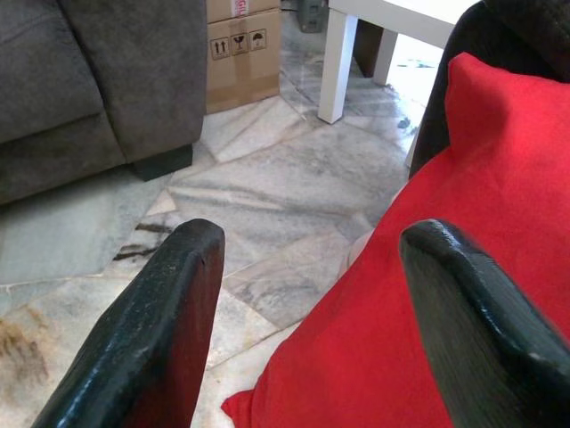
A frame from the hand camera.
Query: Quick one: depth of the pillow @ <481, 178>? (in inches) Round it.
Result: 11 in or so.
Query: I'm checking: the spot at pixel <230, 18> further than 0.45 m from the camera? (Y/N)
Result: Y.
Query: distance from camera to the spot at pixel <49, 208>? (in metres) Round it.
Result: Approximately 0.75 m.
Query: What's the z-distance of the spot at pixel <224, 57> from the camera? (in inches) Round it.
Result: Around 34 in.
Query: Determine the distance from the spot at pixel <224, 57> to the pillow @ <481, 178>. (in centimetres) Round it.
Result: Estimated: 75 cm.
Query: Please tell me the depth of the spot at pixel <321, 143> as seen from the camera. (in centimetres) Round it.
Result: Depth: 90 cm.
